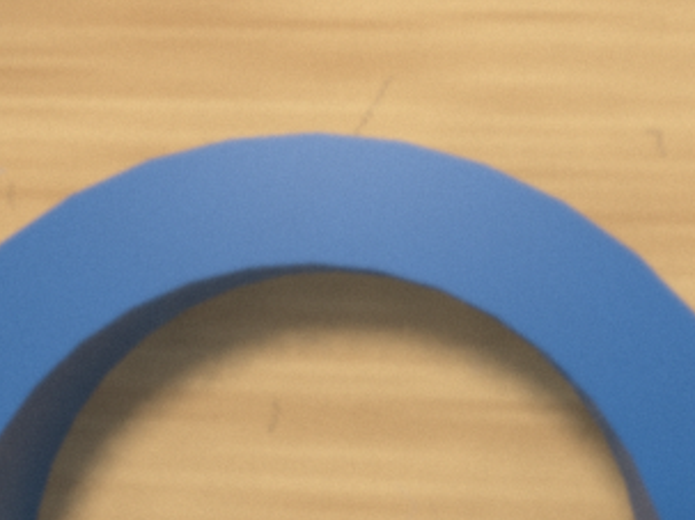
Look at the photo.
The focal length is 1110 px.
<question>I want to know how far point (x=207, y=191) is from the camera.</question>
<answer>0.116 meters</answer>
<question>Measure the straight-line distance from point (x=675, y=218) to point (x=37, y=131).</question>
<answer>0.081 meters</answer>
<question>Can you tell if point (x=602, y=136) is more than 0.3 meters away from the camera?</question>
<answer>No</answer>
<question>How long would a straight line from point (x=76, y=438) to point (x=207, y=191) be?</question>
<answer>0.043 meters</answer>
<question>What depth would a depth sensor at the camera report for point (x=168, y=383)?</question>
<answer>0.140 meters</answer>
<question>For this image, determine the depth of point (x=76, y=438).</question>
<answer>0.141 meters</answer>
<question>what depth is point (x=37, y=131) at</question>
<answer>0.144 meters</answer>
<question>i need the depth for point (x=675, y=218)</question>
<answer>0.135 meters</answer>
